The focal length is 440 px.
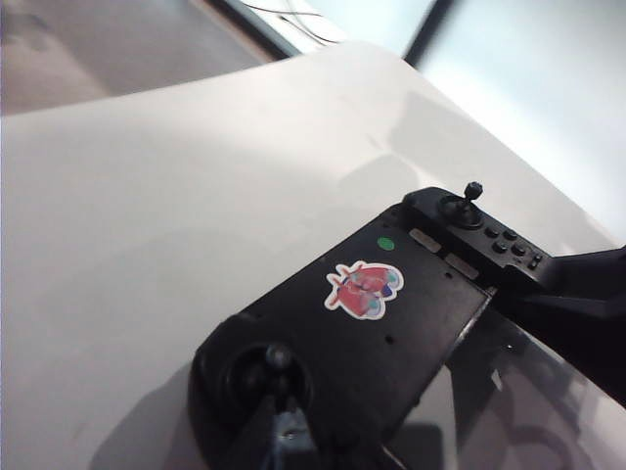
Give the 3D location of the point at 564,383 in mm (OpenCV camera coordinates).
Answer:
(151, 91, 276)

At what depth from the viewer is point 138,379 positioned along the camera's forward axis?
0.600ft

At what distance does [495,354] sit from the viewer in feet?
0.882

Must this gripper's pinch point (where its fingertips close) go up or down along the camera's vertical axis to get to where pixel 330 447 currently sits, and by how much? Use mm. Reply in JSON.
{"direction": "down", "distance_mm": 40}

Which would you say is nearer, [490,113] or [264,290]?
[264,290]

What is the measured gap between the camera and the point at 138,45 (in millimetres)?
1509

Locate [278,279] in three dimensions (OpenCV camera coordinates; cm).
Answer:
(-2.4, 2.4, 24.2)

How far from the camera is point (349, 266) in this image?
0.756ft

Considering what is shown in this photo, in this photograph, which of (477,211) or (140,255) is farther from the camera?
(477,211)

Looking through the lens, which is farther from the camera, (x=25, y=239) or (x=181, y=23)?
(x=181, y=23)

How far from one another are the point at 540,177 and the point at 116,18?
5.318 feet

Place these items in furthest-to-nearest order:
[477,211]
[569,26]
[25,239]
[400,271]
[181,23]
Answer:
[181,23] → [569,26] → [477,211] → [400,271] → [25,239]

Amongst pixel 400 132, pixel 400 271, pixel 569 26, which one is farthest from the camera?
pixel 569 26

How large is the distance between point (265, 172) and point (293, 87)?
0.116 metres

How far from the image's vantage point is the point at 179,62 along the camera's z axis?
5.051ft

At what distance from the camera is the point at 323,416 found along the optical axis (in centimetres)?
17.1

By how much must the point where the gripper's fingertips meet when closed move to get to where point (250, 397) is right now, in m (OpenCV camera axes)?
(-0.016, 0.020, 0.065)

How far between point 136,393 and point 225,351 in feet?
0.140

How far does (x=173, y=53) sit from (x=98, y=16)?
0.277 meters

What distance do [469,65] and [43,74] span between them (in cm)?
122.2

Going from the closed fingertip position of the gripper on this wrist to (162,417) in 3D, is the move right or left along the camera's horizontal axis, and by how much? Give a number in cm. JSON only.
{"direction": "left", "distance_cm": 5.4}

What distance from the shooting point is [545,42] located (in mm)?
1169

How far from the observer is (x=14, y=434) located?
0.155 m

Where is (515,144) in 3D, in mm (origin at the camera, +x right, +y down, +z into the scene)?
(580, -273, 1328)

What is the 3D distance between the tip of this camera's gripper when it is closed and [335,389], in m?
0.090

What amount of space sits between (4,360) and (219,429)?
87 mm

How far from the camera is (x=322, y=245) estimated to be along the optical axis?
0.271 m
